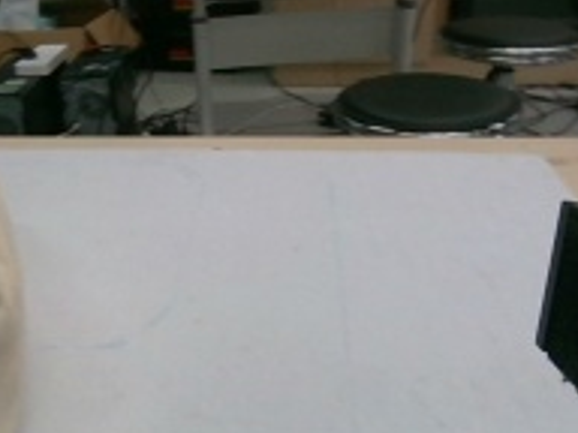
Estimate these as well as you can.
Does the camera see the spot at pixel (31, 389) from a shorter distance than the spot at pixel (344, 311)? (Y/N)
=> Y.
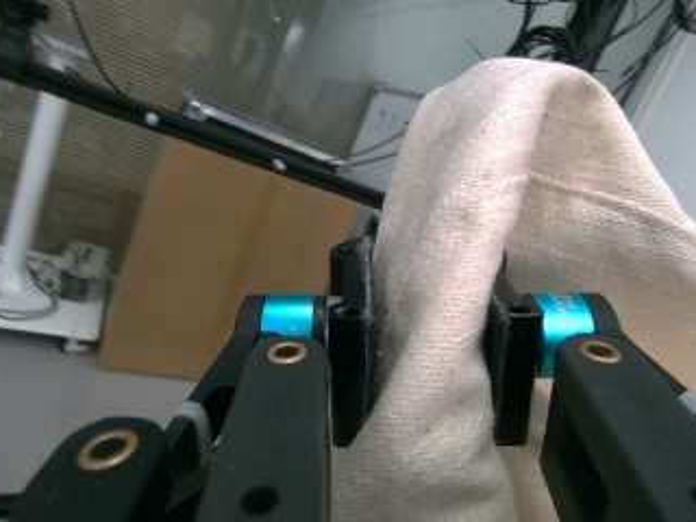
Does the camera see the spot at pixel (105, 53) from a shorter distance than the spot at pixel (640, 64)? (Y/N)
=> Y.
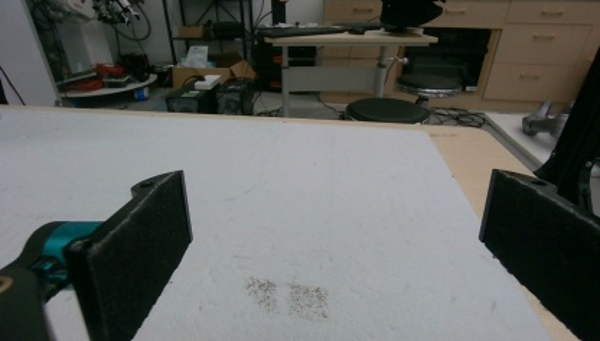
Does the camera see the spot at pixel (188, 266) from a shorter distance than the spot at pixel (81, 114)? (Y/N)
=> Y.
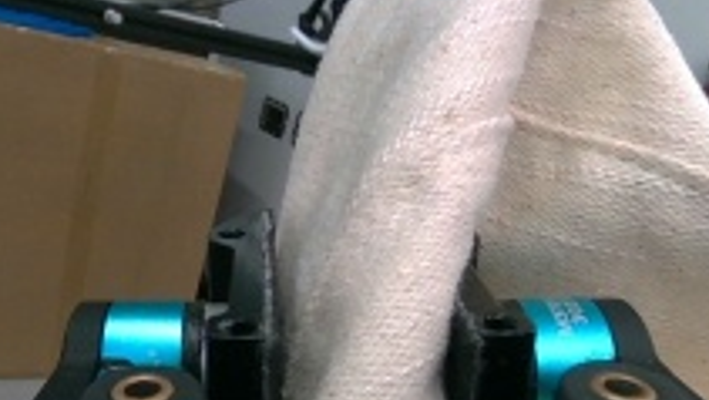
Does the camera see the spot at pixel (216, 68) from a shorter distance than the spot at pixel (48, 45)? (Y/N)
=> N.
